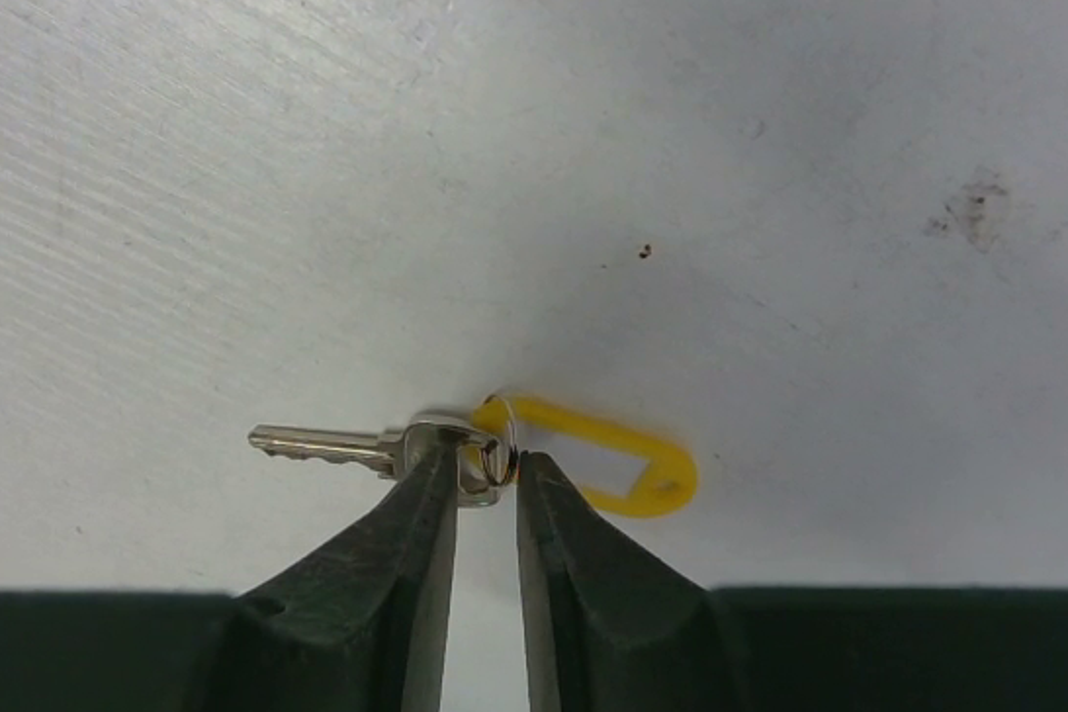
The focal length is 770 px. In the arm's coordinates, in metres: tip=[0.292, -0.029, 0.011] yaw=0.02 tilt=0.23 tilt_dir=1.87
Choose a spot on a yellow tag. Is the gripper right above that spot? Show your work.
Yellow tag: pixel (667, 482)
Where the gripper would land: (487, 447)
Offset right in the picture ≈ 0.037 m
Offset up in the picture ≈ -0.009 m
Picture right, in the arm's axes = (cos(yaw), sin(yaw)) = (cos(0.02), sin(0.02)) = (1.000, 0.020)
Picture up, in the arm's axes = (-sin(yaw), cos(yaw)) = (-0.020, 1.000)
Move = offset right × picture right + offset up × picture up = 0.037 × (1.000, 0.020) + (-0.009) × (-0.020, 1.000) = (0.037, -0.008) m
Target = tip + move = (0.292, -0.029) + (0.037, -0.008) = (0.329, -0.037) m
Length of the move = √(0.037² + (-0.008)²) = 0.038 m
Lined up (within 0.02 m)? 0.038 ≥ 0.02, so no
